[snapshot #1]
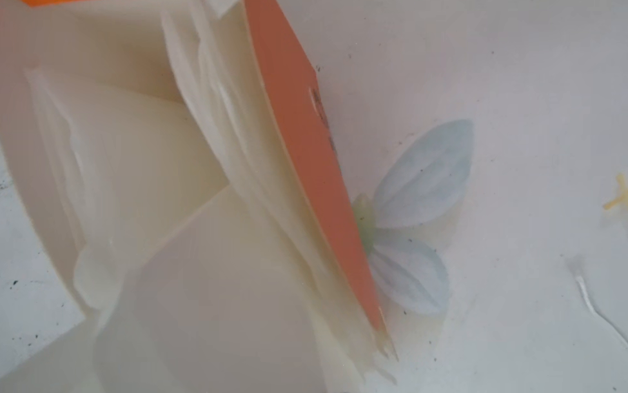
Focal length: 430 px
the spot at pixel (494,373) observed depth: 20.3 cm.
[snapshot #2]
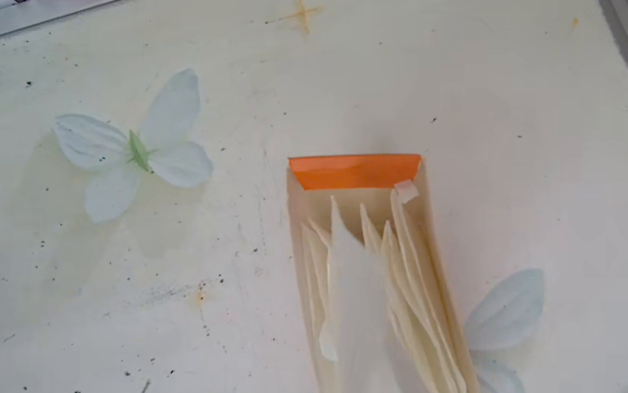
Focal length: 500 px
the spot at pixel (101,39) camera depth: 38.3 cm.
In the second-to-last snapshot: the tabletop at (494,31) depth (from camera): 20.1 cm.
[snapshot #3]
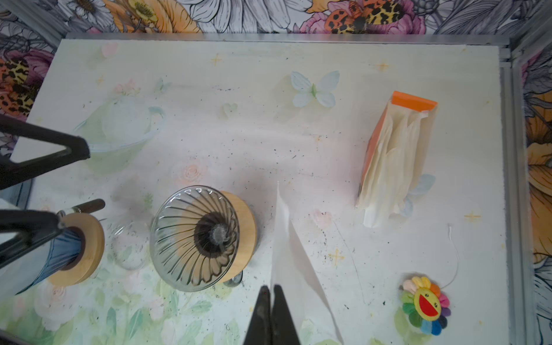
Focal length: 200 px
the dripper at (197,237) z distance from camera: 27.3 cm.
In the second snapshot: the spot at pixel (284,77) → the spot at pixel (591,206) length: 21.9 cm.
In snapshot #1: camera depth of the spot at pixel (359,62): 20.7 cm.
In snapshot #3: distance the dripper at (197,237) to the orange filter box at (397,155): 29.4 cm.
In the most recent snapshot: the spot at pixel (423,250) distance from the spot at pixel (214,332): 38.3 cm.
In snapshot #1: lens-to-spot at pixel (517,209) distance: 20.1 cm.
